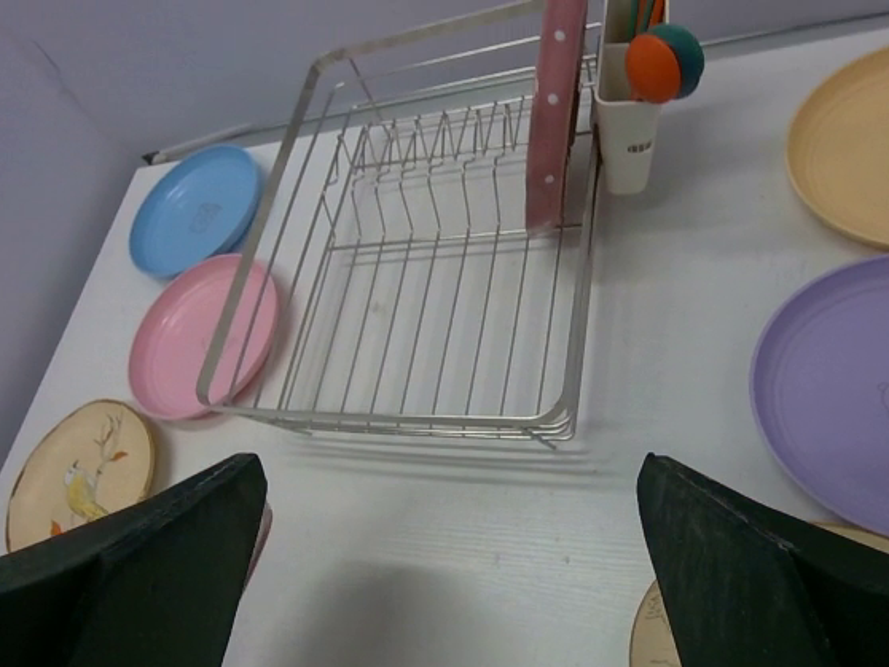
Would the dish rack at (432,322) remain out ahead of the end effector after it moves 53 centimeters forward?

nope

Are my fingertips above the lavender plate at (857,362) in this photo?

nope

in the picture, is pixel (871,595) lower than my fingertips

yep

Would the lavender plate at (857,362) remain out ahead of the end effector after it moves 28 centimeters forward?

nope

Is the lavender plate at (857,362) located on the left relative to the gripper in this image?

nope

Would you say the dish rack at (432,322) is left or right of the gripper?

left

